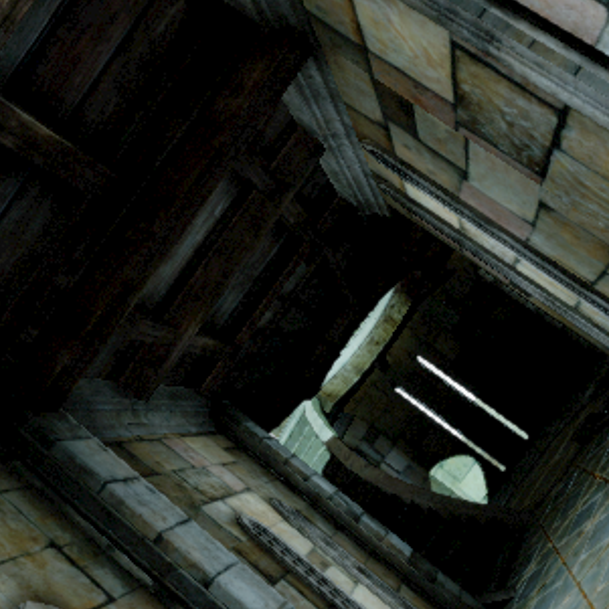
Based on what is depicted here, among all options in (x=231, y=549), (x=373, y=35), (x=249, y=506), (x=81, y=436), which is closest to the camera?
(x=373, y=35)

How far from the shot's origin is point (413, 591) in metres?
6.58

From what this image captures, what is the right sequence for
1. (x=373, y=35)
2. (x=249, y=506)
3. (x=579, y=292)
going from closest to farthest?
(x=373, y=35) < (x=579, y=292) < (x=249, y=506)

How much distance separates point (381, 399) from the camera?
52.0ft

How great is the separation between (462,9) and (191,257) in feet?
11.8

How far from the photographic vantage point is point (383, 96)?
4.43 metres

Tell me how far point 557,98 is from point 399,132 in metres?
2.13

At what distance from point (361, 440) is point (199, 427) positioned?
9.56 metres

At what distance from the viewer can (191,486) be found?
5.41 meters

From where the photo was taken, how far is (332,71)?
15.5 ft

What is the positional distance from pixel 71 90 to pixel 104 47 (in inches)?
11.5

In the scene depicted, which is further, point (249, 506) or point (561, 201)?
point (249, 506)

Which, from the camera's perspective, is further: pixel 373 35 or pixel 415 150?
pixel 415 150

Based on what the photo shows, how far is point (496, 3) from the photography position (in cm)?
254

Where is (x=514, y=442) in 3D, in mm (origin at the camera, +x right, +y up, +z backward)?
(5124, -3357, -14998)

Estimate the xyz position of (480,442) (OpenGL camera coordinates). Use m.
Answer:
(4.31, -3.38, -15.13)

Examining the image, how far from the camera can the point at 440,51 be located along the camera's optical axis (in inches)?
130

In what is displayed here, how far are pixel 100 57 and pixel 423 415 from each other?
42.9 ft

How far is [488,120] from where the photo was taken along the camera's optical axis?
3.60 meters

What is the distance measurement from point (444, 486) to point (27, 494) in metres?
12.7

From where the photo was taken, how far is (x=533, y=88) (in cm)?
297

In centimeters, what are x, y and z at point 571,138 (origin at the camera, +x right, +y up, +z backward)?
(130, 78, -312)

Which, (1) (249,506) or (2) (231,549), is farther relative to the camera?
(1) (249,506)
